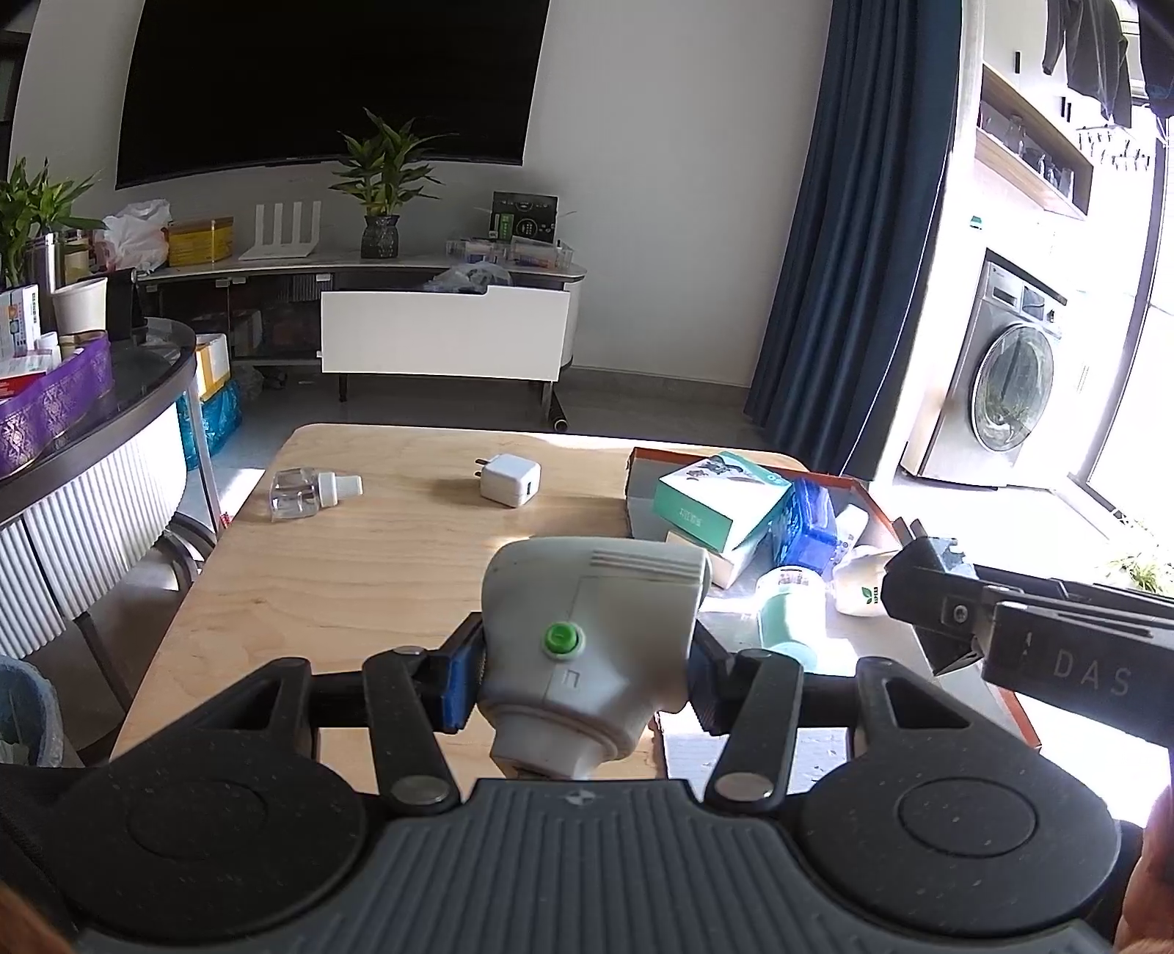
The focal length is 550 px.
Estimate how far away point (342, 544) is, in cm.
32.6
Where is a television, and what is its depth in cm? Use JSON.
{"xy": [450, 51], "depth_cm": 95.2}
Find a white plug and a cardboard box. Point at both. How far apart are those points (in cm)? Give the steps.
White plug: at (507, 475), depth ≈ 38.2 cm
Cardboard box: at (213, 369), depth ≈ 96.9 cm
Gap in the image plane ≈ 80.6 cm
Depth gap = 96.9 − 38.2 = 58.7 cm
Distance = √(gap in the image plane² + depth gap²) = √(80.6² + 58.7²) = 99.7 cm
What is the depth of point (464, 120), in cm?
106.7
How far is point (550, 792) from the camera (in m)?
0.061
